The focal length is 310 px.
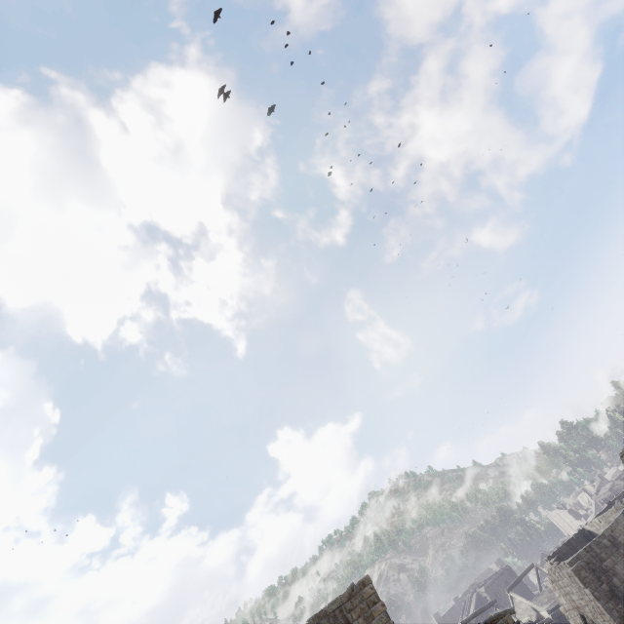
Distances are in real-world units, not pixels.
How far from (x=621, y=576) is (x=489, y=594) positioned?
1315 inches

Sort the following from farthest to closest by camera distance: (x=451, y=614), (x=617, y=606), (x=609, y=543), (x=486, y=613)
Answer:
(x=451, y=614), (x=486, y=613), (x=609, y=543), (x=617, y=606)

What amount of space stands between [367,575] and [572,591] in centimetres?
1837

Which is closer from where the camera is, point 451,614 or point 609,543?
point 609,543

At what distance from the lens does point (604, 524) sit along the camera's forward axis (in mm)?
30281

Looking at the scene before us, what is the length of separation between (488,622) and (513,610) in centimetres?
152

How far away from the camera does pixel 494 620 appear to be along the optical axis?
54.8 feet

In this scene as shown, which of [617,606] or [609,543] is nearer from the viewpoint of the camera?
[617,606]

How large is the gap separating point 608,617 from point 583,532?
14.1m

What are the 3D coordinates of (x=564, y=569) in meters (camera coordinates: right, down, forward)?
(18.92, 19.36, 23.42)

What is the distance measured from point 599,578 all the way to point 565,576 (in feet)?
6.47

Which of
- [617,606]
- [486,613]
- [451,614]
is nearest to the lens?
[617,606]

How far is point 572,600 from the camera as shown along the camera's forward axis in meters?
23.7

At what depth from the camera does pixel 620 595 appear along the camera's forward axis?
21625 millimetres

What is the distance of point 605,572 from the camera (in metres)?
22.5

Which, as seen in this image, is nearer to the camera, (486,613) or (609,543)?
(609,543)

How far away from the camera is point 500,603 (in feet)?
149

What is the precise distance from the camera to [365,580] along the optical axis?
1767 centimetres

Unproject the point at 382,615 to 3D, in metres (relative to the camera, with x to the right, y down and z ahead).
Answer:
(3.74, 16.08, 16.52)

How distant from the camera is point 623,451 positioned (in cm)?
387

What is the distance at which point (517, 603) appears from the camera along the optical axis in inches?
1447

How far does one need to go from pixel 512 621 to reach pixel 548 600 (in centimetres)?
2746

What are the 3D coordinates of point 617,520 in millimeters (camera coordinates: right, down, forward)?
(24400, 16617, 24906)
